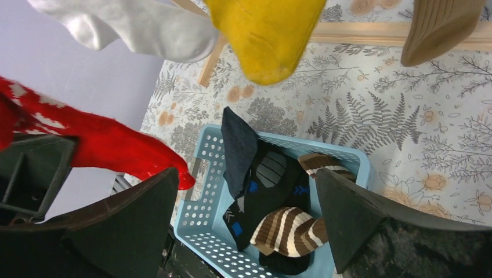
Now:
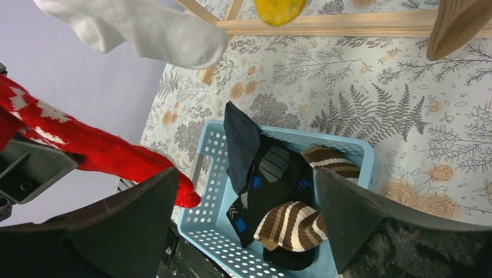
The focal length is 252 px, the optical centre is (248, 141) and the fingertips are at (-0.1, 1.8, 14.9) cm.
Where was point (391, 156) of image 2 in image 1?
[386, 164]
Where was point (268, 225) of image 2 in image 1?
[265, 230]
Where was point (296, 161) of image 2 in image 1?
[292, 167]
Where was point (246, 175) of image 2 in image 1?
[243, 180]
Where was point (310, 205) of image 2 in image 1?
[306, 211]
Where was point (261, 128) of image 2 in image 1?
[259, 134]
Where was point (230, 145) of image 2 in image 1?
[227, 149]
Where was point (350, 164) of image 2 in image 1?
[346, 172]
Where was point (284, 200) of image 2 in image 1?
[280, 205]
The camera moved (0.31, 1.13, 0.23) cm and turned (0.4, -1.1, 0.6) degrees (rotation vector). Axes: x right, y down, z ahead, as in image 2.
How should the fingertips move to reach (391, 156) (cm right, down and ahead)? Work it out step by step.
Match in image 1: (386, 164)
Lens distortion: small
Without the rotation = (386, 164) rotated by (-0.4, 1.1, -0.6) degrees = (393, 165)
Shift in y = 165 - 156 = 9 px, too small to triangulate
Estimated depth ≈ 32.1 cm
Right of the camera ≈ 18.4 cm
Down from the camera ≈ 1.9 cm
Offset = (right, down, depth) - fingertips = (18.4, 1.9, 32.1) - (-0.1, 1.8, 14.9) = (18.5, 0.1, 17.2) cm
Between the fingers? no
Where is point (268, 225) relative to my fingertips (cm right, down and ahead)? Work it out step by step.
Match in image 1: (265, 230)
Lens distortion: small
Without the rotation = (265, 230) rotated by (-0.4, 1.1, -0.6) degrees = (271, 232)
Shift in y = 232 - 225 = 7 px, too small to triangulate
Estimated depth ≈ 35.4 cm
Right of the camera = (x - centre x) · depth / focal length = (268 - 248) · 35.4 / 252 = 2.8 cm
Down from the camera = (y - centre y) · depth / focal length = (225 - 141) · 35.4 / 252 = 11.8 cm
Offset = (right, down, depth) - fingertips = (2.8, 11.8, 35.4) - (-0.1, 1.8, 14.9) = (2.9, 10.0, 20.5) cm
Between the fingers? no
